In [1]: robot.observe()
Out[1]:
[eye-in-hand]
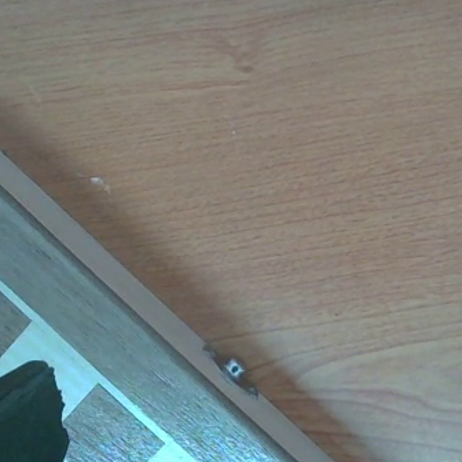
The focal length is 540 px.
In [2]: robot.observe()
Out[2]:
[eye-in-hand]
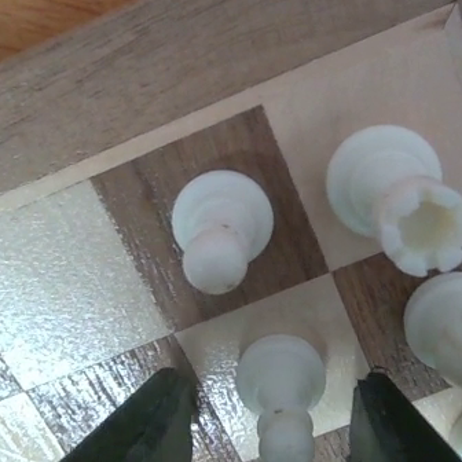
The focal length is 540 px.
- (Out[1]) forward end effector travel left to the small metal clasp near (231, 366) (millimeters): 81
